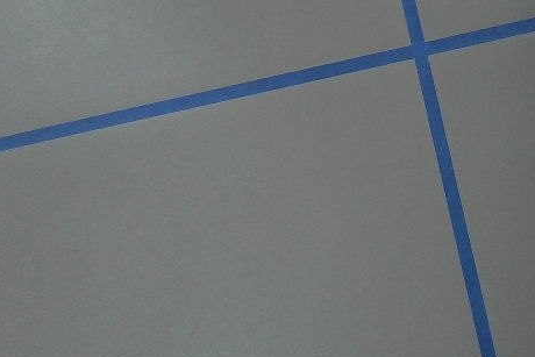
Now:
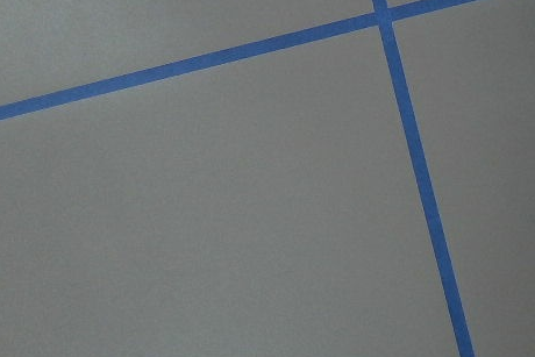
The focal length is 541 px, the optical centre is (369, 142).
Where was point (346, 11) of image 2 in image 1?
[382, 43]
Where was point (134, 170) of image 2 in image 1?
[167, 197]
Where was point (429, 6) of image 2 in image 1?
[466, 40]
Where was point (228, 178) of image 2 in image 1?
[261, 208]
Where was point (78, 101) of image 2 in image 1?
[113, 127]
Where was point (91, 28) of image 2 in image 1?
[127, 54]
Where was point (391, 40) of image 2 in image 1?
[427, 73]
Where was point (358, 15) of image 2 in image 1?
[395, 48]
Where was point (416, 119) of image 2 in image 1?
[451, 153]
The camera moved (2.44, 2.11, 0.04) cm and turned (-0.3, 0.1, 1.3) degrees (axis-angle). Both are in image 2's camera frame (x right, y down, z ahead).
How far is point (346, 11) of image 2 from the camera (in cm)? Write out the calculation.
Same point in image 1: (382, 43)
Lens distortion: small
Without the rotation = (382, 43) rotated by (0.3, -0.1, -1.3) degrees = (379, 40)
Parallax in x = 379 - 346 = 33 px
Pixels from centre = 379 - 369 = 10 px
Depth = (focal length * move right - pixels from centre * move ahead) / parallax = (541 * 2.44 - 10 * 0.04) / 33 = (1320.04 - 0.4) / 33 = 1319.64 / 33 = 40.0 cm
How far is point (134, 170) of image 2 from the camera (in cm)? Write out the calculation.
Same point in image 1: (167, 197)
Lens distortion: small
Without the rotation = (167, 197) rotated by (0.3, -0.1, -1.3) degrees = (167, 199)
Parallax in x = 167 - 134 = 33 px
Pixels from centre = 167 - 369 = -202 px
Depth = (focal length * move right - pixels from centre * move ahead) / parallax = (541 * 2.44 - (-202) * 0.04) / 33 = (1320.04 - (-8.08)) / 33 = 1328.12 / 33 = 40.2 cm
